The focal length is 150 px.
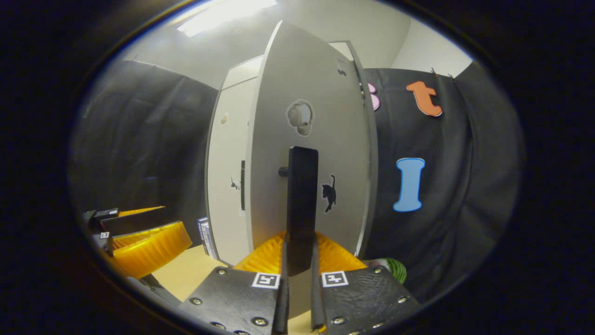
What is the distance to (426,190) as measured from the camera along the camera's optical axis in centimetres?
50.9

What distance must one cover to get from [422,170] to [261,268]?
758mm

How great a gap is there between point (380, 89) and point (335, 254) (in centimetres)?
89.3

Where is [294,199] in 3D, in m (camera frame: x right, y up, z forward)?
(-0.004, -0.026, 0.117)

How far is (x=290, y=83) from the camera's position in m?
0.160

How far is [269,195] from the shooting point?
142 mm

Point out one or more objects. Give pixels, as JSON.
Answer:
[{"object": "green striped ball", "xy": [393, 270]}]

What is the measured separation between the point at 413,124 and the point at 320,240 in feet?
2.483

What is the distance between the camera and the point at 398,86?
55.0cm

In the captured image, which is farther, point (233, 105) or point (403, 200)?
point (403, 200)

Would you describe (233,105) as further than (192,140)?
No

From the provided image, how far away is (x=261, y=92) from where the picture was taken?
0.138 meters

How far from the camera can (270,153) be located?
144mm

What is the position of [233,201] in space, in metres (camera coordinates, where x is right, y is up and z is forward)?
(-0.192, -0.100, 0.390)

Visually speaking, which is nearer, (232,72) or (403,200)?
(232,72)

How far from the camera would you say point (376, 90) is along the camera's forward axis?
62.8 centimetres

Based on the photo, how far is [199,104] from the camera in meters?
0.837

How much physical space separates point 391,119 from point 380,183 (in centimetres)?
37.0
